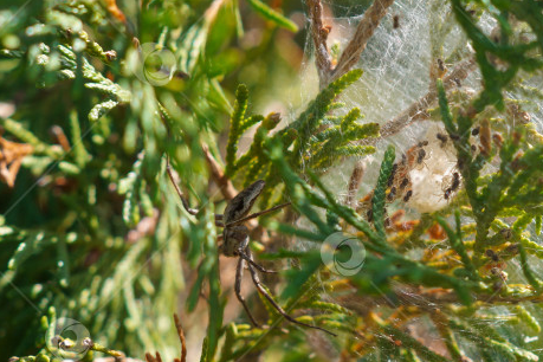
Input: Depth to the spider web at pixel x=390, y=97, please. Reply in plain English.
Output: Estimated at 19.8 cm.
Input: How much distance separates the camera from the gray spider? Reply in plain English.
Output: Estimated at 19.5 cm.
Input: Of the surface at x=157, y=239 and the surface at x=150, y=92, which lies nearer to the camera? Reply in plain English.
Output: The surface at x=150, y=92.
